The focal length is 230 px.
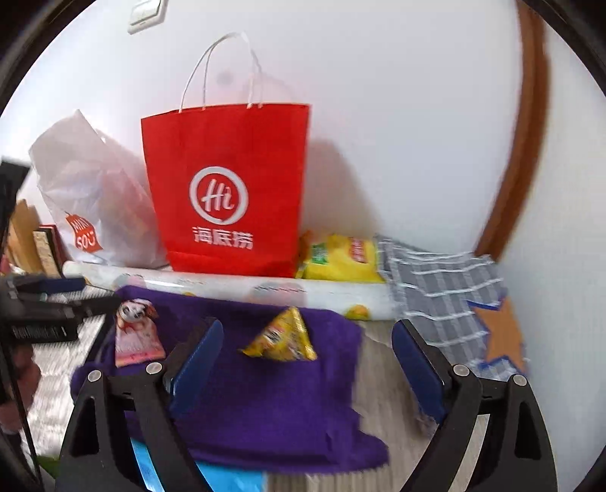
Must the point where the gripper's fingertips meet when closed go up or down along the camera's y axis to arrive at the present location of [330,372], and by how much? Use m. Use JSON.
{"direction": "down", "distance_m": 0.098}

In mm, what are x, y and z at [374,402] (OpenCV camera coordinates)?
(82, 178, 240)

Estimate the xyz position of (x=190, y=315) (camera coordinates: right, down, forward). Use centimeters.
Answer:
(-16.6, 8.2, 29.4)

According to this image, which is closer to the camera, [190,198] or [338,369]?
[338,369]

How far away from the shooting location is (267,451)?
177 mm

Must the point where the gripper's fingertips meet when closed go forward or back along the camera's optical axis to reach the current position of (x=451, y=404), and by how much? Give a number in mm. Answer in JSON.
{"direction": "back", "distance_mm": 74}

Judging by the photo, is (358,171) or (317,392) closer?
(317,392)

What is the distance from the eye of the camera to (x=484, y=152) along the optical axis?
1.136 feet

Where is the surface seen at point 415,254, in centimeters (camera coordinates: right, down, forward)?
(19.5, -0.6, 39.2)

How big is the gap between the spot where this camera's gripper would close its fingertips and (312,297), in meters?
0.191

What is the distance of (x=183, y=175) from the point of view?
0.856 feet

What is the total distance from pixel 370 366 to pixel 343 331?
63 mm

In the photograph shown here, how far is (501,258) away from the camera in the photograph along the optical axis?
1.396 feet

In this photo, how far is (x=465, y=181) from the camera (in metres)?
0.390

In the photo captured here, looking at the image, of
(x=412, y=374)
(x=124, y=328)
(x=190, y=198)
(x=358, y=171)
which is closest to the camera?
(x=412, y=374)

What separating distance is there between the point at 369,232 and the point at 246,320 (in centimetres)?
29.9

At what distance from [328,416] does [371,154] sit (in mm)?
395

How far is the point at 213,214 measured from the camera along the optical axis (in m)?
0.298

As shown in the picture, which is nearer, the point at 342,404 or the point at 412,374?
the point at 412,374

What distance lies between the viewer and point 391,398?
0.244 meters

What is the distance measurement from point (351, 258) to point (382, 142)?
21.3 cm

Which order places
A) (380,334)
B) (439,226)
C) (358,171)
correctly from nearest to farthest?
(380,334)
(358,171)
(439,226)

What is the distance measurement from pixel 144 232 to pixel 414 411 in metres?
0.493

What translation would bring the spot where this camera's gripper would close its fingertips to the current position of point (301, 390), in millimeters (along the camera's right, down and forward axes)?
(-8, 117, 113)

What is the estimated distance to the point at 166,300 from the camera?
0.290 m

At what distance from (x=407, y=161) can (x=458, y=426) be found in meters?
0.426

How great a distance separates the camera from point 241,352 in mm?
272
